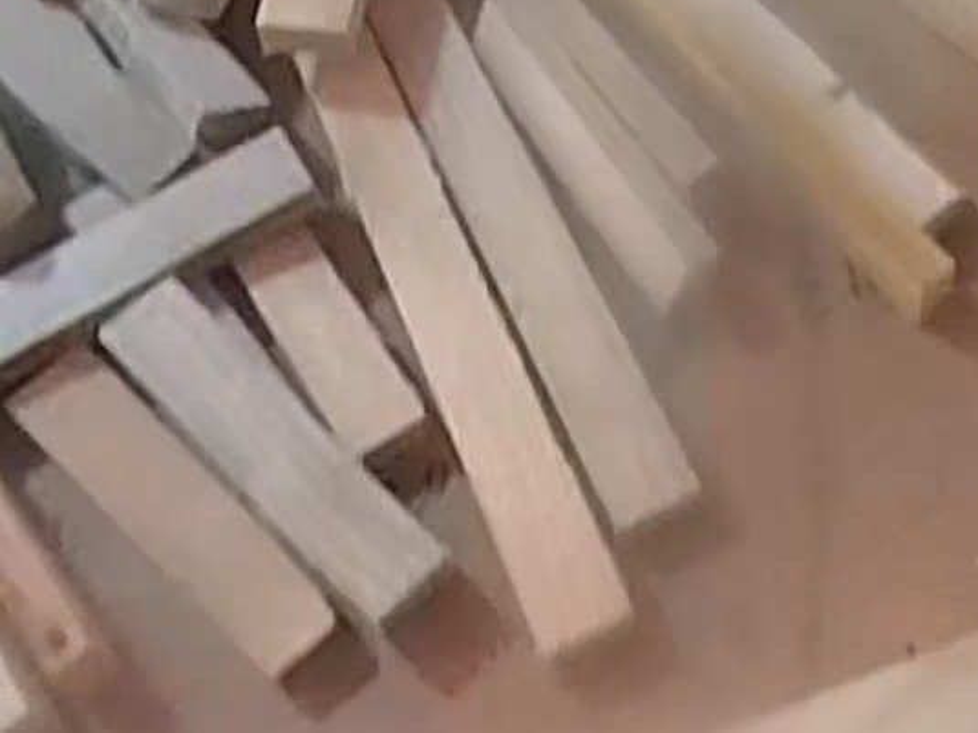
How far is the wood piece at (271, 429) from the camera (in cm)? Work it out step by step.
Opposite edges: (138, 297), (413, 595)
Real size ~ 15.1 cm
Size in the image = sqrt((413 - 138)**2 + (595 - 297)**2) = 405 px
Focal length ~ 1460 px
Distance from the camera = focal length * real size / size in the image = 1460 * 15.1 / 405 = 54.4 cm
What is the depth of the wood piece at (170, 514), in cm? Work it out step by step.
Opposite edges: (39, 373), (313, 651)
Real size ~ 14.6 cm
Size in the image = sqrt((313 - 39)**2 + (651 - 373)**2) = 390 px
Distance from the camera = focal length * real size / size in the image = 1460 * 14.6 / 390 = 54.7 cm
